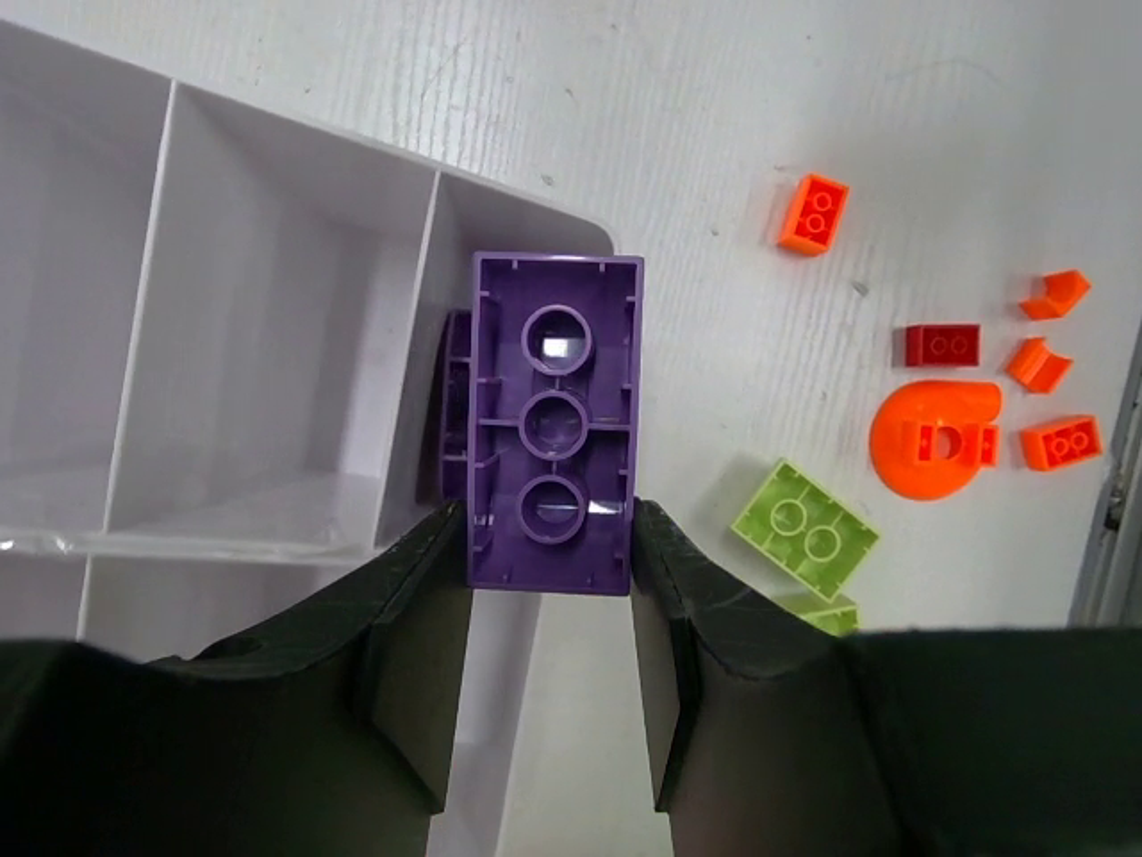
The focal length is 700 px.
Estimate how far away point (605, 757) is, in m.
0.273
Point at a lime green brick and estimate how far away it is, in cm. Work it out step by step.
Pixel: (814, 540)
Edge pixels: (757, 494), (853, 568)
Apparent size = sqrt((853 - 757)^2 + (568 - 494)^2) = 121 px
True size ≈ 4.5 cm
Distance from the camera = focal length * true size / apparent size = 700 * 4.5 / 121 = 26.0 cm
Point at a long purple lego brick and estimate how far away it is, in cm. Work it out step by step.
Pixel: (557, 322)
Edge pixels: (546, 590), (559, 258)
Apparent size = sqrt((559 - 546)^2 + (590 - 258)^2) = 332 px
True size ≈ 6.3 cm
Distance from the camera = focal length * true size / apparent size = 700 * 6.3 / 332 = 13.3 cm
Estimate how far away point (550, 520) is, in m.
0.136
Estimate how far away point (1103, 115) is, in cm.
26.5
